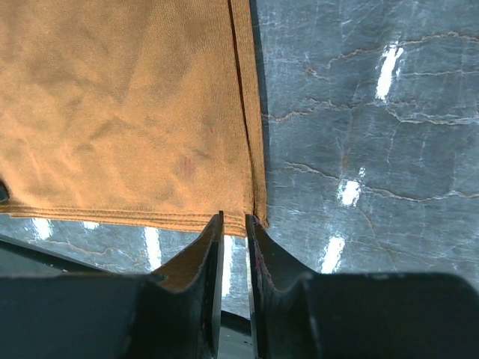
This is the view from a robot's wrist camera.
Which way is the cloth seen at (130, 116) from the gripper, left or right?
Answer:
Left
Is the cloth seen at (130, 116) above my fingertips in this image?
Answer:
Yes
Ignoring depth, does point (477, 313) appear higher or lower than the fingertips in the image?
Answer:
Lower
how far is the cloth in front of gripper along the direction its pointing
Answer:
2.4 in
